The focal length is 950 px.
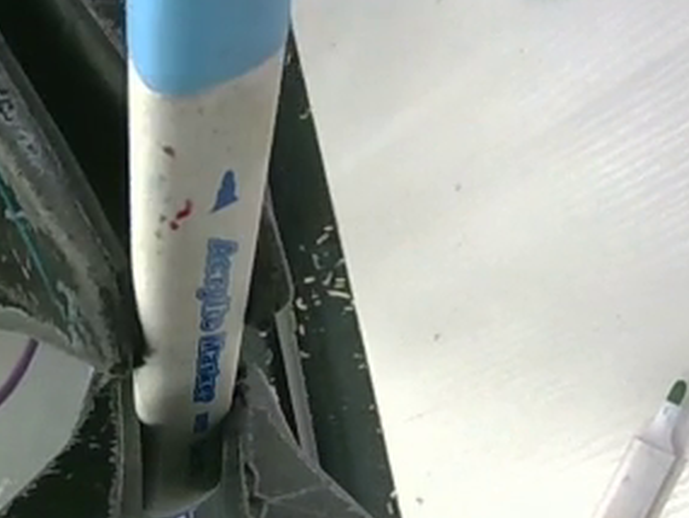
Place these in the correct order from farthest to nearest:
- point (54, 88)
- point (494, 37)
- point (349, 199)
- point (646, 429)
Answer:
point (349, 199) → point (494, 37) → point (646, 429) → point (54, 88)

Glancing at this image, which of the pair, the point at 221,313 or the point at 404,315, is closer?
the point at 221,313

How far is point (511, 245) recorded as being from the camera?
1.143 ft

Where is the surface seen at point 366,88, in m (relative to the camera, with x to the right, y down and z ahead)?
(0.008, -0.076, 0.427)

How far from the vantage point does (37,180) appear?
0.10 m

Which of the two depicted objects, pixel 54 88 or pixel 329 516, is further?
pixel 54 88

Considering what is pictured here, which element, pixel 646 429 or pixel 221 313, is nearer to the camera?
pixel 221 313

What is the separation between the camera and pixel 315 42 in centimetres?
46.3

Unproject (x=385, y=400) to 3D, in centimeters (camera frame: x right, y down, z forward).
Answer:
(1.5, 5.4, 36.3)

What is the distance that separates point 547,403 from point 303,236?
0.16 meters

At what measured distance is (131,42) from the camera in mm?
73

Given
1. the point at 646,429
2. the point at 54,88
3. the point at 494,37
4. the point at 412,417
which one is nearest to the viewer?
the point at 54,88

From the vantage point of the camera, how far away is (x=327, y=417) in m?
0.40

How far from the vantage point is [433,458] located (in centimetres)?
34.1

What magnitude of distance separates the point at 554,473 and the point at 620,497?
2.7 centimetres

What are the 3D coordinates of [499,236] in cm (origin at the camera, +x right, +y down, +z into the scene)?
(5.4, -0.8, 35.3)

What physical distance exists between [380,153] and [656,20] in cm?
11.9

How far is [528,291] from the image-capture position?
33.7 cm

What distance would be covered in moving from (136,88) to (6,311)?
5.9 centimetres

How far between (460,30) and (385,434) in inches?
6.59

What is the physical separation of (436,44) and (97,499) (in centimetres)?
34.3

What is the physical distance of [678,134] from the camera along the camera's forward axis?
32.0 cm

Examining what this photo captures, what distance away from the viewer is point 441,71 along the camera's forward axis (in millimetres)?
399
